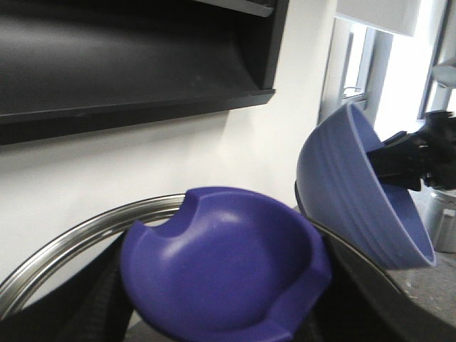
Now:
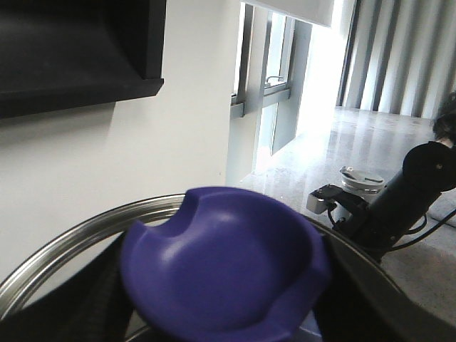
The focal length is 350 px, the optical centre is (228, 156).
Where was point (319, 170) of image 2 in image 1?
hidden
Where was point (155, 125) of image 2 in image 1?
[257, 131]
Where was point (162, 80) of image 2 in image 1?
[274, 90]
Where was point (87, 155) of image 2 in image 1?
[208, 154]
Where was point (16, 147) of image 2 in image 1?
[164, 143]
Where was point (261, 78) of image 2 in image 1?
[339, 89]
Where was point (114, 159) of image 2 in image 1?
[225, 159]
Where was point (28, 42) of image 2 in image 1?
[185, 60]
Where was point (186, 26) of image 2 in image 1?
[287, 41]
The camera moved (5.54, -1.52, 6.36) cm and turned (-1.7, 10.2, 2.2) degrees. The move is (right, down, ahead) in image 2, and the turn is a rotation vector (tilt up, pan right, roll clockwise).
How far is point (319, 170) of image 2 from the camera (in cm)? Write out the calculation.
Same point in image 1: hidden, so can't triangulate
Estimated depth ≈ 110.9 cm
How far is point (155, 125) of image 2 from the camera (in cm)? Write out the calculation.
Same point in image 1: (257, 131)
Lens distortion: small
Corrected for the turn = (257, 131) rotated by (1.7, -10.2, -2.2) degrees = (193, 121)
Shift in x = 193 − 155 = 38 px
Pixels from centre = 193 − 228 = -35 px
Depth = (focal length × move right − pixels from centre × move ahead) ÷ shift = (350 × 5.54 − (-35) × 6.36) ÷ 38 = (1939 − (-222.6)) ÷ 38 = 2161.6 ÷ 38 = 56.9 cm
